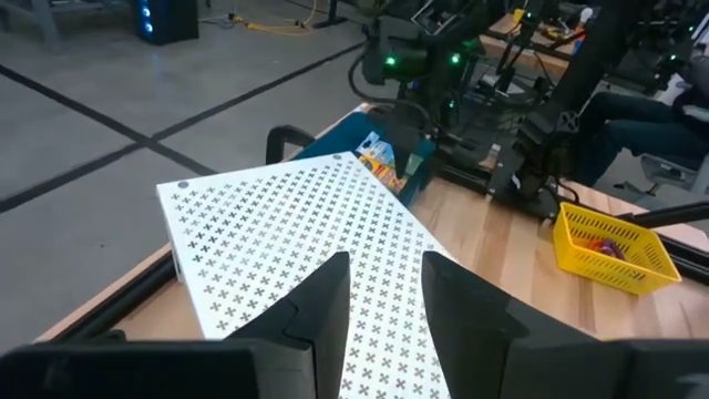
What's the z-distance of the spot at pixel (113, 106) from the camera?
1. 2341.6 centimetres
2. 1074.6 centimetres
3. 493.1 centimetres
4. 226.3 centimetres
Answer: 4. 226.3 centimetres
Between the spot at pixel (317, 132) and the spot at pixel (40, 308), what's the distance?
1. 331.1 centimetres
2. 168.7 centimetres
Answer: 2. 168.7 centimetres
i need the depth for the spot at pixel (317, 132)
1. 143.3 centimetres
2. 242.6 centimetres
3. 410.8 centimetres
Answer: 2. 242.6 centimetres
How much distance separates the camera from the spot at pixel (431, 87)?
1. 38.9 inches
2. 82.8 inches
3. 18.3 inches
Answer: 3. 18.3 inches
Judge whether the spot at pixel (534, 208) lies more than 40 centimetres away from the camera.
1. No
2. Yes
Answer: 2. Yes
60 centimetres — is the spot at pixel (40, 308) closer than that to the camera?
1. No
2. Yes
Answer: 1. No
